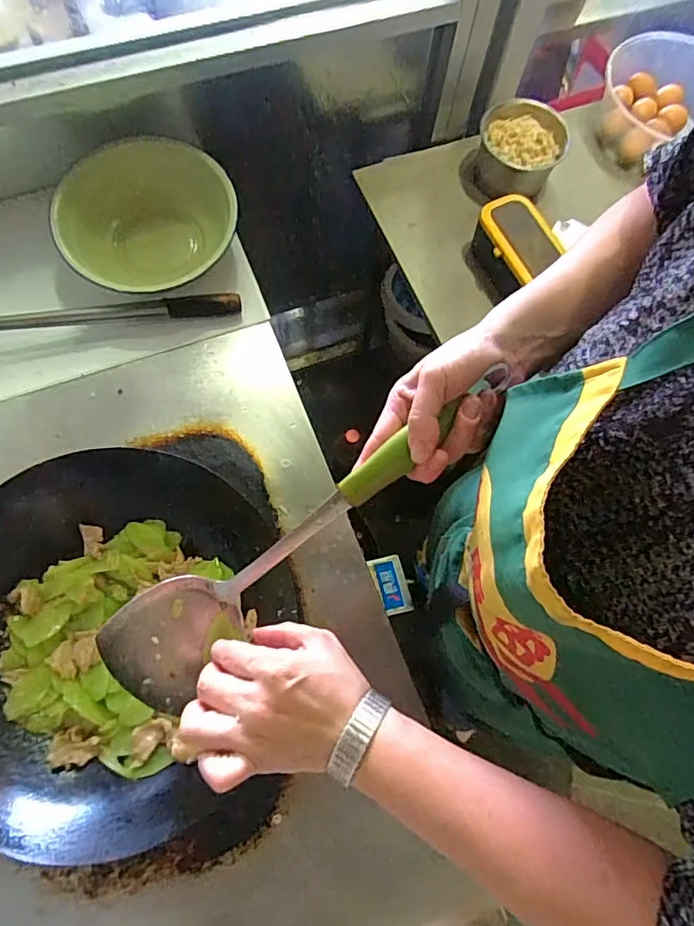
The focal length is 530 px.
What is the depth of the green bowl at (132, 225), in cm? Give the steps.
Edges: (49, 214), (238, 214)
Real span ≈ 26.2 cm
Span in pixels = 238 − 49 = 189 px
Depth = focal length × real span / span in pixels = 530 × 26.2 / 189 = 73.5 cm
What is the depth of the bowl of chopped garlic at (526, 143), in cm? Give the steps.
Edges: (525, 98), (525, 197)
Real span ≈ 15.8 cm
Span in pixels = 197 − 98 = 99 px
Depth = focal length × real span / span in pixels = 530 × 15.8 / 99 = 84.6 cm
